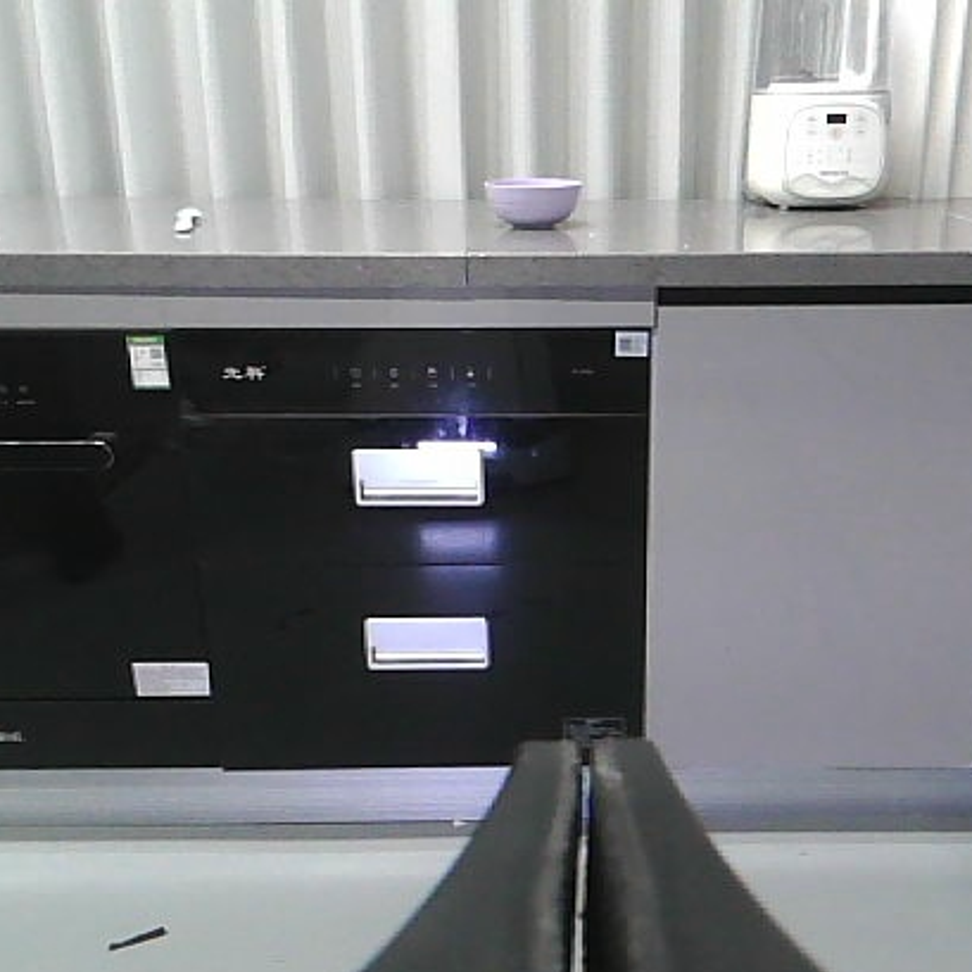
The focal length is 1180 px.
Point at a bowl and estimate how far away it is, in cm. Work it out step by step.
Pixel: (533, 203)
Endpoints: (490, 203), (576, 203)
Span in the image = 576 - 490 = 86 px
Real span ≈ 11.3 cm
Depth = focal length × real span / span in the image = 1180 × 11.3 / 86 = 155.0 cm
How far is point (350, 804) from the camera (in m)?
1.686
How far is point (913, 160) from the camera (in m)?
1.931
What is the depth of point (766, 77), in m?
1.859
